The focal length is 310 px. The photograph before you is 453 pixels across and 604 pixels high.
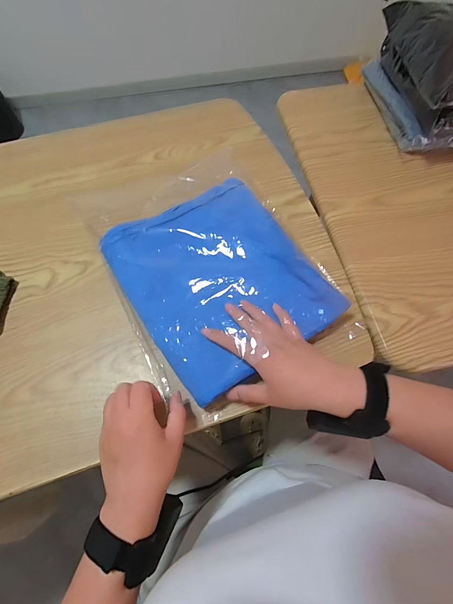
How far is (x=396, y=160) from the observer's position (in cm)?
54.0

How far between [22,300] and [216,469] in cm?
42.9

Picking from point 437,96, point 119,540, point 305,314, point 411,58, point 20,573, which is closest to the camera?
point 119,540

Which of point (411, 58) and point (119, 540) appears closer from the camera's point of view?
point (119, 540)

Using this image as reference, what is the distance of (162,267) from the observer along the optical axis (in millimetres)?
393

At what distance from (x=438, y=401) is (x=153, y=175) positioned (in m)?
0.517

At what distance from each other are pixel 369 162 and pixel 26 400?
2.082 feet

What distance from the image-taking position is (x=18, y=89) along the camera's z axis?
1.651 m

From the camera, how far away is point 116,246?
41.1cm

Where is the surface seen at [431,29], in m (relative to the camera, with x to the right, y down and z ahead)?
(0.329, -0.437, 0.491)

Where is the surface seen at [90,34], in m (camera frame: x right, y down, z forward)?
(-0.702, -1.386, 1.587)

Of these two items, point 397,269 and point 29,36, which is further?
point 29,36

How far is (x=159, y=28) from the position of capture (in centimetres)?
159.8

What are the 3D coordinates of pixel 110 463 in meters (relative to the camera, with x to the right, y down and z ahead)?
(-0.113, 0.157, 0.298)

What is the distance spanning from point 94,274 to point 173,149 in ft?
0.938

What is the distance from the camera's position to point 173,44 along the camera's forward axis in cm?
165.6

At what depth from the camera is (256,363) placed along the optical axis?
0.339 meters

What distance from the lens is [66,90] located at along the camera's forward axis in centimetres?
171.4

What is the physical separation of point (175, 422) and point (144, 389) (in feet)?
0.160

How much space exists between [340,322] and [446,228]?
259 millimetres

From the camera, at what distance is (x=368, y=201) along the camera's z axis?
1.648 ft

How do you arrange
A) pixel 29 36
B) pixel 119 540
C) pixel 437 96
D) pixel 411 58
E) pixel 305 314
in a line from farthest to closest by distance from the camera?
pixel 29 36
pixel 411 58
pixel 437 96
pixel 305 314
pixel 119 540

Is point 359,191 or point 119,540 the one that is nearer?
point 119,540
